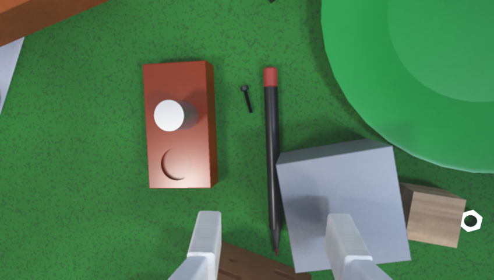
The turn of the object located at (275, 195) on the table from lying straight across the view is 88 degrees.
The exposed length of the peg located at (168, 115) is 3.0 centimetres.
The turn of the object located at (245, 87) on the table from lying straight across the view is 75 degrees.
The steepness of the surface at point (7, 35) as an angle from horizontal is 90 degrees.
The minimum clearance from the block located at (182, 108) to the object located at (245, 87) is 2.0 centimetres.
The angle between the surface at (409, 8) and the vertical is 90 degrees.
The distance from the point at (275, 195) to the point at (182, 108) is 9.1 centimetres.
